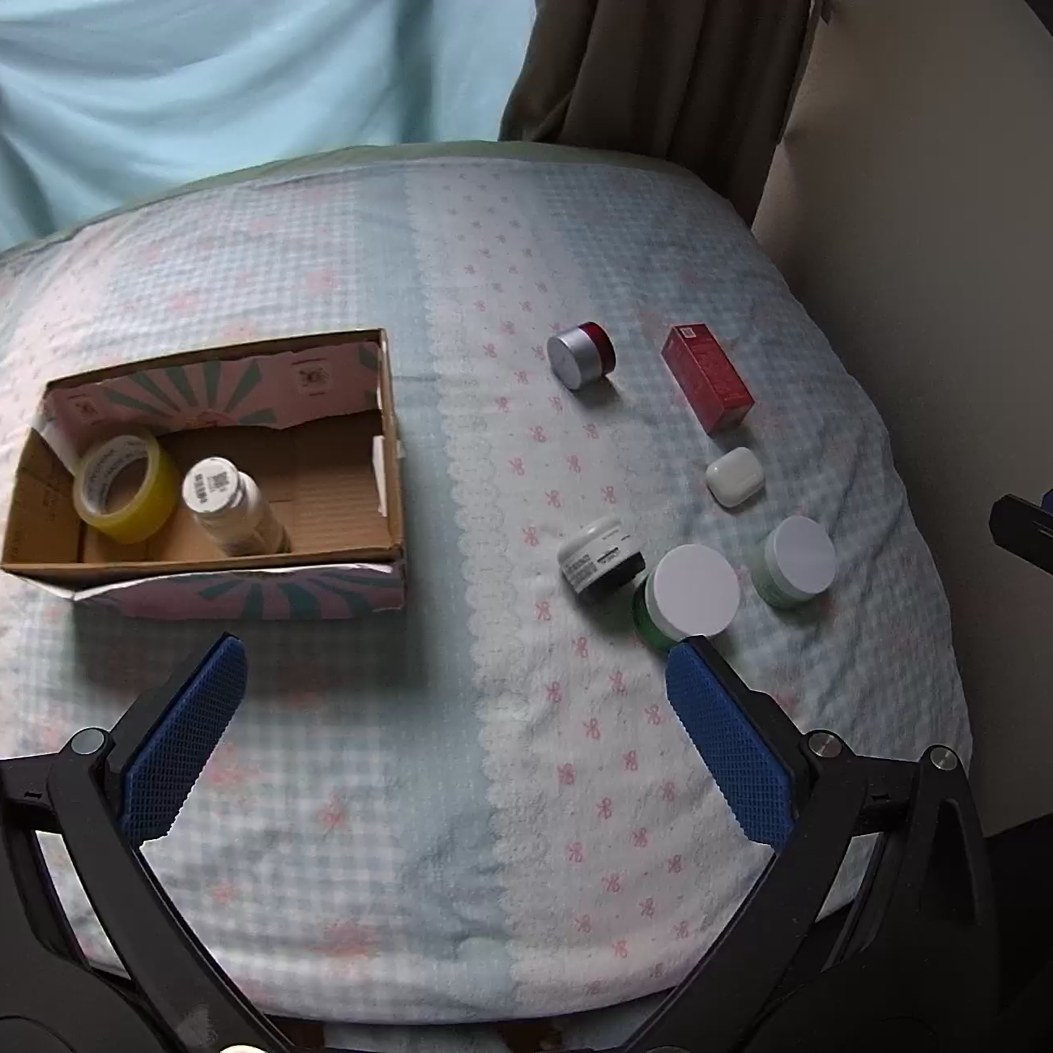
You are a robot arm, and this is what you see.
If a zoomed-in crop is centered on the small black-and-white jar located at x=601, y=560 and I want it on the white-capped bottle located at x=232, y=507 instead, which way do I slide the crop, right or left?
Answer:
Left.
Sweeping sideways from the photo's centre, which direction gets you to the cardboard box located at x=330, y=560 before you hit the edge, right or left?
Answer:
Left.
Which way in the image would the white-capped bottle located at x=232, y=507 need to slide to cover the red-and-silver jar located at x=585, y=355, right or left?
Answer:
Right.
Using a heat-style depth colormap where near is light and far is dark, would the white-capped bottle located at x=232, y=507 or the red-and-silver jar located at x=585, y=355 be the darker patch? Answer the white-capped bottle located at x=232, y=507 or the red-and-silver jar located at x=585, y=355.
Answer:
The red-and-silver jar.
